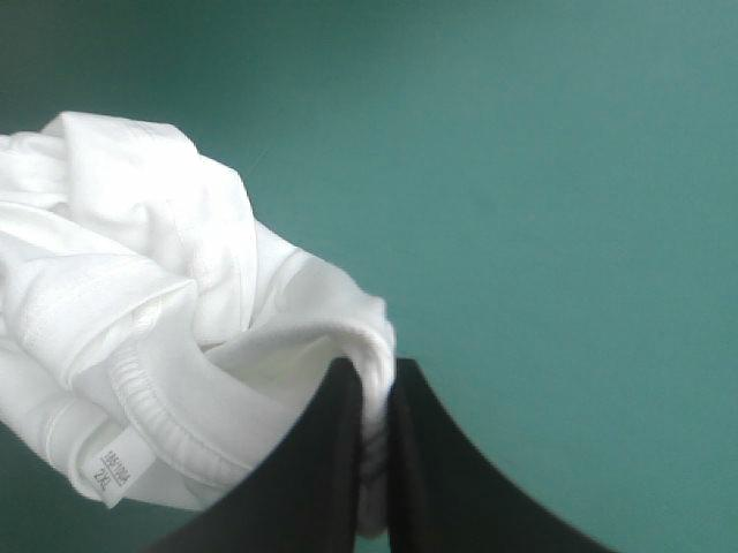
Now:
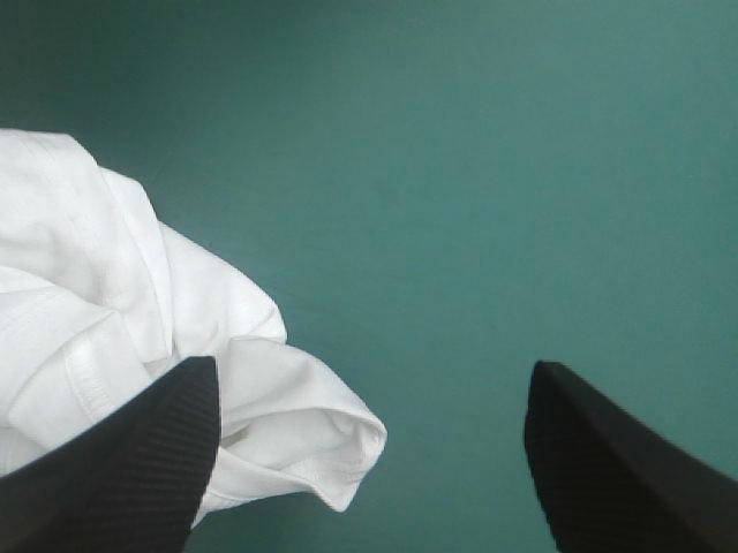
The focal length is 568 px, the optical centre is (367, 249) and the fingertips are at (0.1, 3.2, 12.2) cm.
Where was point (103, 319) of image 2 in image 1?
[179, 288]
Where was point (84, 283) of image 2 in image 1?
[173, 262]
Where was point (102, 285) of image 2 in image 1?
[190, 264]
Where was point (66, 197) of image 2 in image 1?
[165, 180]
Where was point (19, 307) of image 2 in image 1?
[98, 267]
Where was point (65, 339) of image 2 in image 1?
[138, 302]
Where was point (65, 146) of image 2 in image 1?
[168, 133]
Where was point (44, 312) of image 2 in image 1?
[122, 275]
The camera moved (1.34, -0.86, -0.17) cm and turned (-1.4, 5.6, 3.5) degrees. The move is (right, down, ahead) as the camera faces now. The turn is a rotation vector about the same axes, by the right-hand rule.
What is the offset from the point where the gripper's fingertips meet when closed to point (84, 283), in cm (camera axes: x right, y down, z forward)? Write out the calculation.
Same point in image 1: (173, 262)
Lens distortion: small, but there's too little parallax to triangulate reliably
Depth by eye ≈ 25.2 cm
Right of the camera ≈ -12.4 cm
Down from the camera ≈ 1.5 cm
Offset = (right, down, depth) - fingertips = (-12.4, 1.5, 25.2) - (0.1, 3.2, 12.2) = (-12.5, -1.7, 13.0) cm
Between the fingers? no
